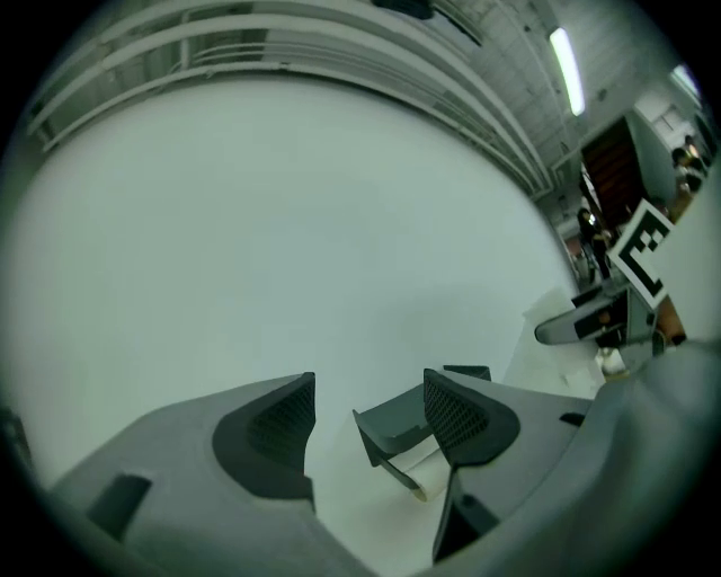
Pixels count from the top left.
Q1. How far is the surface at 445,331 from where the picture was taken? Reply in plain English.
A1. That's 28.7 centimetres.

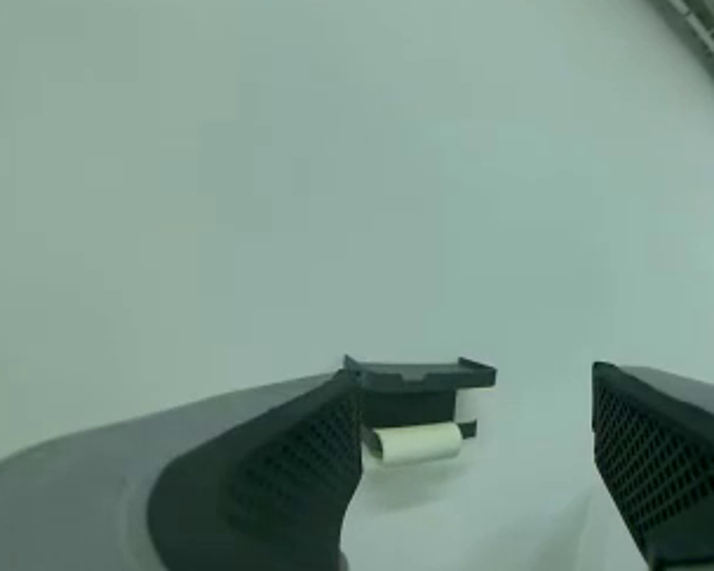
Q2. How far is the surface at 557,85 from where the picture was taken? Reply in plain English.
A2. That's 59.0 centimetres.

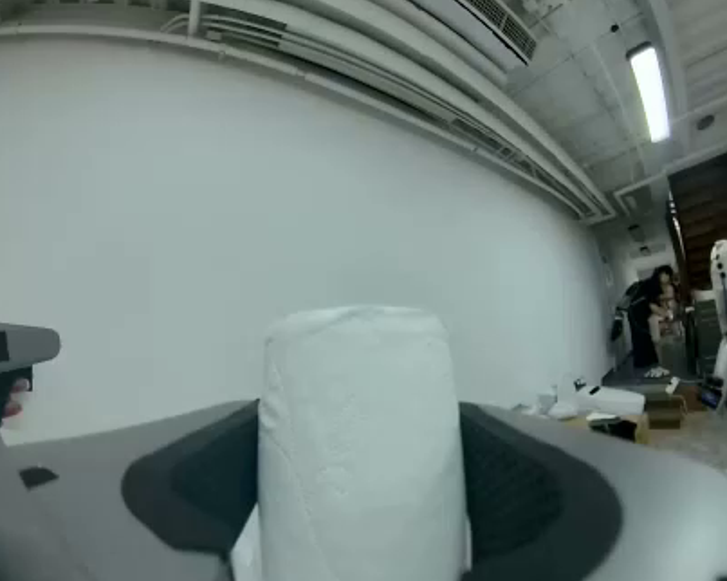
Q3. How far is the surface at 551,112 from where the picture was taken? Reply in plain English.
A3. That's 176.4 centimetres.

